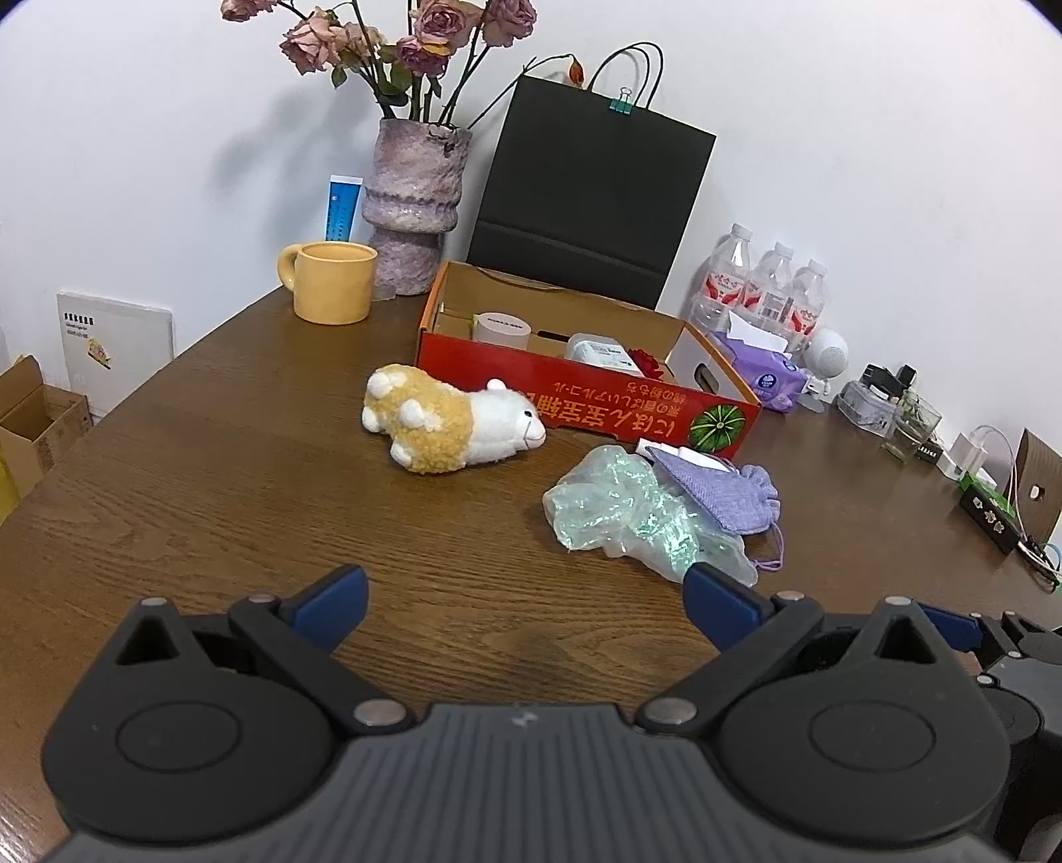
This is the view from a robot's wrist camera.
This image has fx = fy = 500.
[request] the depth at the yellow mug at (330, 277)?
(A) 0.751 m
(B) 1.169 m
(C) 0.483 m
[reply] (C) 0.483 m
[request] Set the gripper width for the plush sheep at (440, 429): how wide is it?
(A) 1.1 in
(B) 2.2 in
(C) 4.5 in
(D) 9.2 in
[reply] (B) 2.2 in
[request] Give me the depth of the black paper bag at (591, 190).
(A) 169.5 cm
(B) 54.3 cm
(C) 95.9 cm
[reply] (B) 54.3 cm
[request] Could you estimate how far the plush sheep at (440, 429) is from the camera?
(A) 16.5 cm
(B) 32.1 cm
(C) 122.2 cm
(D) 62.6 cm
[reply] (B) 32.1 cm
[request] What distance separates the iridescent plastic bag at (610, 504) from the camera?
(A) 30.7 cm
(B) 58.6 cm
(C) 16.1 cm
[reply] (A) 30.7 cm
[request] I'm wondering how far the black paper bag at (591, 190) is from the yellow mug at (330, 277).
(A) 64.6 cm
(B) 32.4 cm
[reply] (B) 32.4 cm
